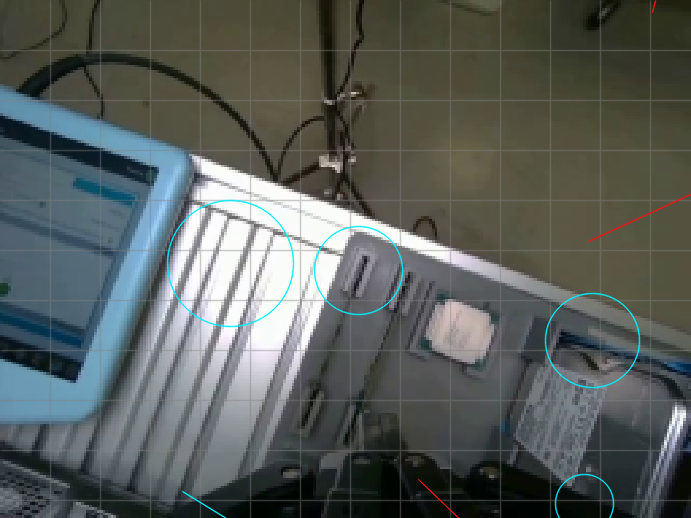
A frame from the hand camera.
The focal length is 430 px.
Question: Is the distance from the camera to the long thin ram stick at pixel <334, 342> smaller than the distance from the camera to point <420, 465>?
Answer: No

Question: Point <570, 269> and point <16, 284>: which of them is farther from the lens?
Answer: Point <570, 269>

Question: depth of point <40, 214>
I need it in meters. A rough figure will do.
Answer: Approx. 0.31 meters

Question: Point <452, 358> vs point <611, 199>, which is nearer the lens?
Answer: Point <452, 358>

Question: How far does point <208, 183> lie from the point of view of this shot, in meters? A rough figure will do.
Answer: Approx. 0.34 meters

